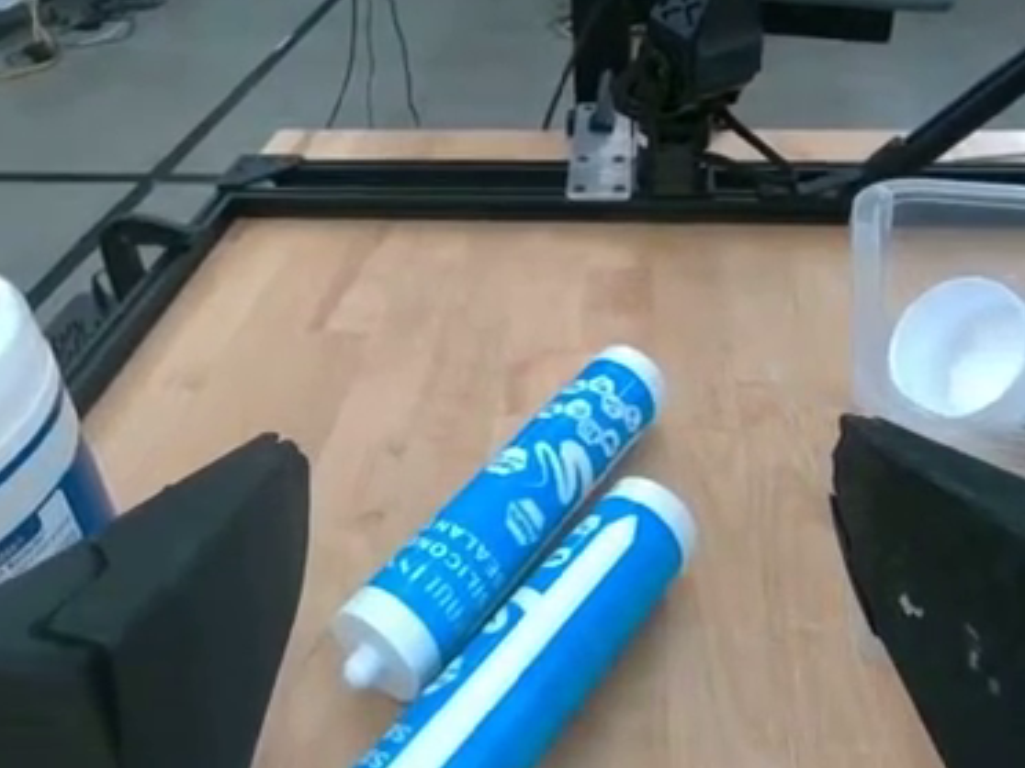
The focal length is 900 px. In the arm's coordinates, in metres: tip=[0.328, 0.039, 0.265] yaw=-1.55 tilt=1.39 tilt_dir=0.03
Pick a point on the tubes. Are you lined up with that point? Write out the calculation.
Tubes: at (516, 516)
Going straight down, the gripper lands: below the picture
Error right in the picture ≈ -0.008 m
Error up in the picture ≈ 0.209 m
Picture right, in the arm's axes = (cos(yaw), sin(yaw)) = (cos(-1.55), sin(-1.55)) = (0.021, -1.000)
Picture up, in the arm's axes = (-sin(yaw), cos(yaw)) = (1.000, 0.021)
Move = error right × picture right + error up × picture up = -0.008 × (0.021, -1.000) + 0.209 × (1.000, 0.021) = (0.209, 0.012) m
Goal = tip + move = (0.328, 0.039) + (0.209, 0.012) = (0.537, 0.051) m
Length of the move = √(0.209² + 0.012²) = 0.209 m
Lined up (within 0.02 m)? 0.209 ≥ 0.02, so no
